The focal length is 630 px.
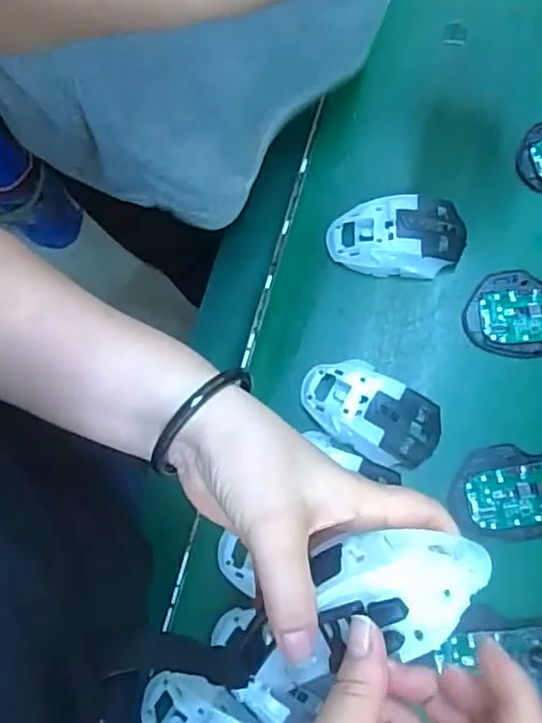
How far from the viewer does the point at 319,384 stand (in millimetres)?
516

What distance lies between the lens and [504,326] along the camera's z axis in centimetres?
51.4

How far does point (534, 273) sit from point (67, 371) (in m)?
0.405

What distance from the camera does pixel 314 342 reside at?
0.538 m

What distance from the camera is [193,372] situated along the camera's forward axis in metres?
0.289

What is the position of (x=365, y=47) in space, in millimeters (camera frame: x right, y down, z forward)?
(82, -272, 529)

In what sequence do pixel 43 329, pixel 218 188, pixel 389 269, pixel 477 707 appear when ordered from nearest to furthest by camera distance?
1. pixel 477 707
2. pixel 43 329
3. pixel 218 188
4. pixel 389 269

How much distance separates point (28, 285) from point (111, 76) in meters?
0.159

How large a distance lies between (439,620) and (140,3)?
0.915 feet

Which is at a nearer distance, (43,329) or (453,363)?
(43,329)

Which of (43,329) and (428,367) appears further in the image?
(428,367)

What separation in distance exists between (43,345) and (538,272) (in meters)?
0.412

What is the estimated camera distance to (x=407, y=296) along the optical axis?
0.536 meters

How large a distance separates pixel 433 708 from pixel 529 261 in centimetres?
39.3

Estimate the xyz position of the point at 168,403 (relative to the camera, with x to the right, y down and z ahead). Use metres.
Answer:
(-0.045, 0.018, 0.284)

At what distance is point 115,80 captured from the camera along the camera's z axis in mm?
386

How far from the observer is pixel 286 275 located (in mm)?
556

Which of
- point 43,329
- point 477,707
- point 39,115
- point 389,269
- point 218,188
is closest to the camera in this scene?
point 477,707

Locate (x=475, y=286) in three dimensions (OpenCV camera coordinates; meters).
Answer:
(0.178, -0.065, 0.528)

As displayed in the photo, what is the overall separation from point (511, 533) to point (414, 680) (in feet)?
0.884

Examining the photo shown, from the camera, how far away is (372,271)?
0.540m

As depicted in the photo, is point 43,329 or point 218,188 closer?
point 43,329

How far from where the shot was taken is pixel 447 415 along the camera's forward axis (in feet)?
1.685
